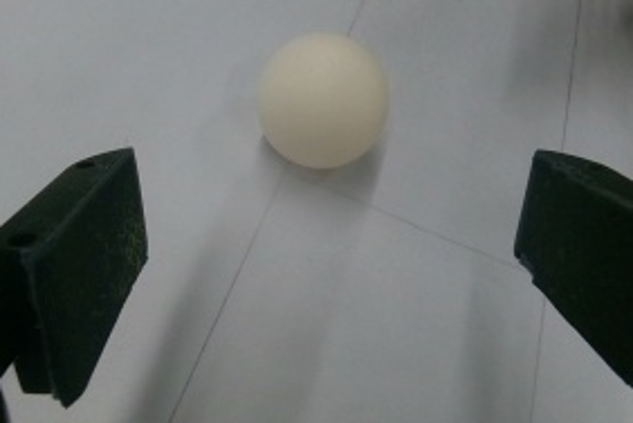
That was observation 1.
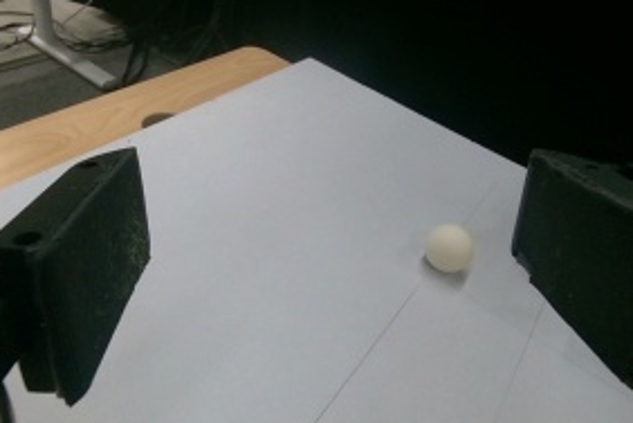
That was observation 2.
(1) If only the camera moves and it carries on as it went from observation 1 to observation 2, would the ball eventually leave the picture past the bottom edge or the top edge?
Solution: The bottom edge.
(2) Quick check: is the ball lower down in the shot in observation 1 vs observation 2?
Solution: No.
